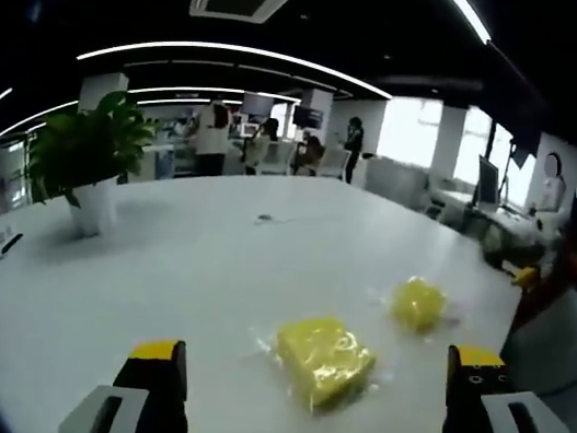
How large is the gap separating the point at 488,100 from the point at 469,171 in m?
4.109

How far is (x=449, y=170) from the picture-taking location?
12.780 ft

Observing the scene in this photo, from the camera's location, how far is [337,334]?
21.3 centimetres

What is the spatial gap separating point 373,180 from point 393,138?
4285 mm

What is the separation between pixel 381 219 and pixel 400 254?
264 mm

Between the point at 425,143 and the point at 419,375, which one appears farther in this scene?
the point at 425,143

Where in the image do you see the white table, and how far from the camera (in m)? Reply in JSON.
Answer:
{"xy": [229, 259], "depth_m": 0.408}

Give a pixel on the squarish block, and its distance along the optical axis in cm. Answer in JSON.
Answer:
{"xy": [325, 360], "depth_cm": 18.0}

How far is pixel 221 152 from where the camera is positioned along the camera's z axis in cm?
264.3

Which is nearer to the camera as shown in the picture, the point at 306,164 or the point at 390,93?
the point at 306,164

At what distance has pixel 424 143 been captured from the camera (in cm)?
435.0

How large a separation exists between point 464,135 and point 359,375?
16.990 ft

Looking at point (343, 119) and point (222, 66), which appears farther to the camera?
point (343, 119)

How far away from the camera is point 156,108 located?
5.250m

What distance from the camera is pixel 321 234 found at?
22.21 inches

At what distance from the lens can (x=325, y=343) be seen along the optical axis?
19.9 cm

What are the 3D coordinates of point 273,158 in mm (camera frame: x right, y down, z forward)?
(-194, -705, 2739)

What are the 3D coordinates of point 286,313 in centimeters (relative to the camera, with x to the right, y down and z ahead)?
(-0.5, 13.1, 29.6)

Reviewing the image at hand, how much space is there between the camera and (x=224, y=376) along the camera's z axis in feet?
0.624

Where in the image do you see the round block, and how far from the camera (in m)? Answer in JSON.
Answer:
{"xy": [418, 304], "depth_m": 0.272}

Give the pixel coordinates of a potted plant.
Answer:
(91, 159)
